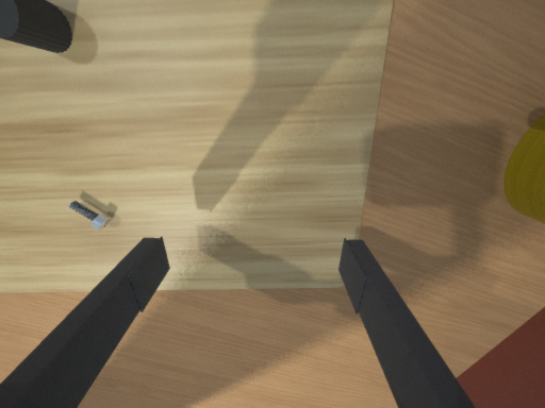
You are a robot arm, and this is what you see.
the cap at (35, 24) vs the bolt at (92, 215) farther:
bolt
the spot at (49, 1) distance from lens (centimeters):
10
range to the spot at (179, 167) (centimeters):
14
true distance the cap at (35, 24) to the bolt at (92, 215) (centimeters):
10
